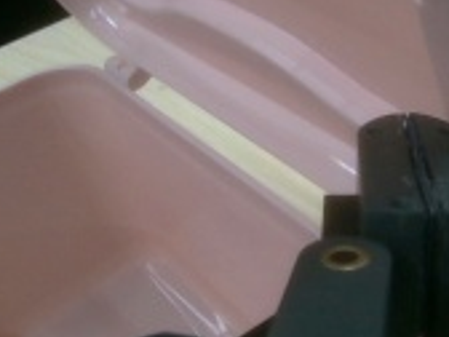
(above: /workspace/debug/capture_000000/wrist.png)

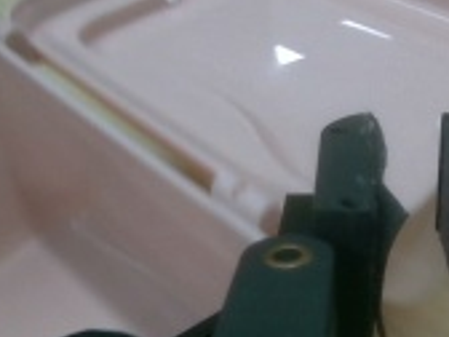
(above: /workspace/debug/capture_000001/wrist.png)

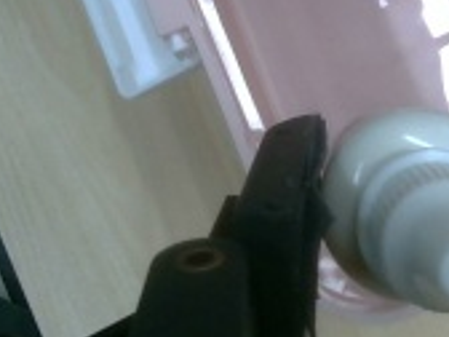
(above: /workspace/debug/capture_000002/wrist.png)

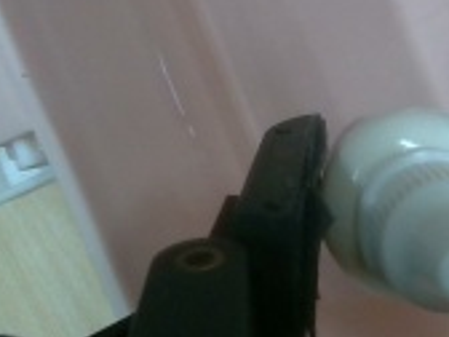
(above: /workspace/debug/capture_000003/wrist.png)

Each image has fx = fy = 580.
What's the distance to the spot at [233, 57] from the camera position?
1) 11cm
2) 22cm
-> 2) 22cm
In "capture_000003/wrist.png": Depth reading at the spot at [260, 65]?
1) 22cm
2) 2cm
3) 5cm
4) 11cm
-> 1) 22cm
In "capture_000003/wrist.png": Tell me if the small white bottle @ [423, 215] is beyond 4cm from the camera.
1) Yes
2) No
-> 1) Yes
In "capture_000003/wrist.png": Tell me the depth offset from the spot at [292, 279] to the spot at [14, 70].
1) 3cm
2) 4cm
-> 1) 3cm
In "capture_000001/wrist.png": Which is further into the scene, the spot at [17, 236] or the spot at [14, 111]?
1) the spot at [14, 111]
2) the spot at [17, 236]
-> 2) the spot at [17, 236]
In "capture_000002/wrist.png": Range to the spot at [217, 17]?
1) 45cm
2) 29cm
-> 2) 29cm
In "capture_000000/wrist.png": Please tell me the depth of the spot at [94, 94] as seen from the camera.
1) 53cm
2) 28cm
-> 2) 28cm
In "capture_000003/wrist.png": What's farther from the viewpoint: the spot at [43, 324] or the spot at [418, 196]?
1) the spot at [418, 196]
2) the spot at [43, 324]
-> 2) the spot at [43, 324]
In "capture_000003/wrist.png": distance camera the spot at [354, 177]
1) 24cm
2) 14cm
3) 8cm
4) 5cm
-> 3) 8cm
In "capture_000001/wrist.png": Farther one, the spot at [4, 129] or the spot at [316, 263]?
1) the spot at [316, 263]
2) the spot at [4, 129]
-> 2) the spot at [4, 129]
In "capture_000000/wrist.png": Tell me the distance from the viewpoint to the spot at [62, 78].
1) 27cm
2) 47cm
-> 1) 27cm
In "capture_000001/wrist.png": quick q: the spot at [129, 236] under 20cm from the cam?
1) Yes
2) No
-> 2) No
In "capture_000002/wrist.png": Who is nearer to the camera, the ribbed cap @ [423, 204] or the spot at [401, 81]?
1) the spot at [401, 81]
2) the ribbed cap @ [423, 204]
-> 2) the ribbed cap @ [423, 204]
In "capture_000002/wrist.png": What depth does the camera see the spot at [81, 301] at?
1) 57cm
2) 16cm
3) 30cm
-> 3) 30cm
